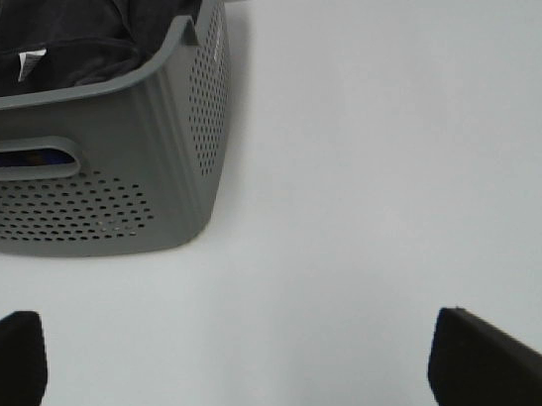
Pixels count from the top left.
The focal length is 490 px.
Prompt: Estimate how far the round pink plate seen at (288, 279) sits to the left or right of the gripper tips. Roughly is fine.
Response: no round pink plate visible

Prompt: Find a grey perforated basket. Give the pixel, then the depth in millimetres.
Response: (112, 168), 332 mm

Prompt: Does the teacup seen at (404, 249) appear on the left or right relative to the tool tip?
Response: not in frame

